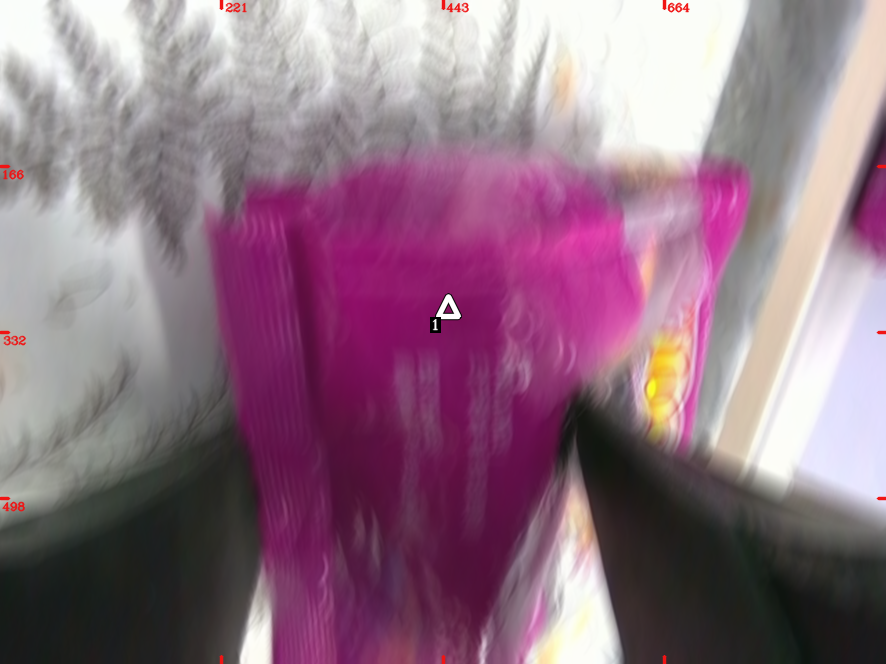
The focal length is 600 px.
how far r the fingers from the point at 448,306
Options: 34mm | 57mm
57mm
